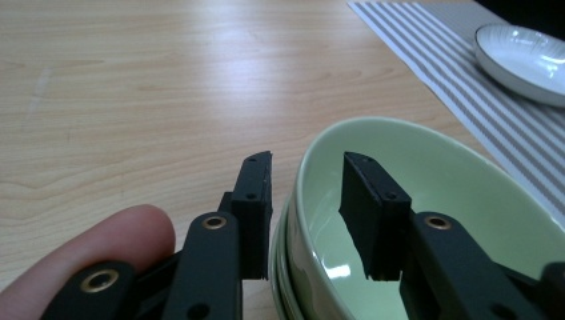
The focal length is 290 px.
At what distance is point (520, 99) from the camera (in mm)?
371

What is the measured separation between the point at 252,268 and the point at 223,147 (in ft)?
0.61

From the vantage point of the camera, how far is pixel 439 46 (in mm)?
437

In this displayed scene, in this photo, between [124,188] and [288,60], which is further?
[288,60]

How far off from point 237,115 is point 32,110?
18.1 cm

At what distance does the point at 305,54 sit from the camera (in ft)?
1.22

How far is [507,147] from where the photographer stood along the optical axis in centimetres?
30.7

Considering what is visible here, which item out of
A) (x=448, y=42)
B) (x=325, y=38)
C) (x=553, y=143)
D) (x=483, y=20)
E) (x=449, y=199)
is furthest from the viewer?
(x=483, y=20)

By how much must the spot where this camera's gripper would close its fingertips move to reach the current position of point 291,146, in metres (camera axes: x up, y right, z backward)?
(0.021, -0.002, -0.155)

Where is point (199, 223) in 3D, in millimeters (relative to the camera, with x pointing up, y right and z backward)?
(-15, -20, -69)

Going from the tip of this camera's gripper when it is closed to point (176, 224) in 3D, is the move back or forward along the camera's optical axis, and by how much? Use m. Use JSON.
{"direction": "forward", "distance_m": 0.093}

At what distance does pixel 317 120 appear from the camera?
0.968 ft

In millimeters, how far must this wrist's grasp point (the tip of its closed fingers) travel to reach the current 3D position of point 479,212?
92

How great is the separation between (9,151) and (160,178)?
4.70 inches

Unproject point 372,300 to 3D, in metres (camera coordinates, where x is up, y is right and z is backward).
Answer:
(-0.088, 0.056, -0.180)

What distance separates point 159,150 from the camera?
9.68 inches

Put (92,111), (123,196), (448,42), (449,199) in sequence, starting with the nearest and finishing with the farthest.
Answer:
(449,199), (123,196), (92,111), (448,42)

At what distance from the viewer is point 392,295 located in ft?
0.59

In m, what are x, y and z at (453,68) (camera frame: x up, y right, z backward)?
(0.127, 0.237, -0.399)

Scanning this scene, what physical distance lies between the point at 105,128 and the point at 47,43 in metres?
0.16

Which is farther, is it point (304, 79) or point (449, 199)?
point (304, 79)

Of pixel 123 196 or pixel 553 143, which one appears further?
pixel 553 143

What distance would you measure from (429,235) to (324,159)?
2.96 inches

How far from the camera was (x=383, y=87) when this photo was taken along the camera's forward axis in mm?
349

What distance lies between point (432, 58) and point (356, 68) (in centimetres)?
13.0

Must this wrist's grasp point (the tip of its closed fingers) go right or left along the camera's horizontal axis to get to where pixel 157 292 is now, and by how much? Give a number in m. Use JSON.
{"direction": "left", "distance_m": 0.037}

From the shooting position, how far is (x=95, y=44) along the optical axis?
0.33 m
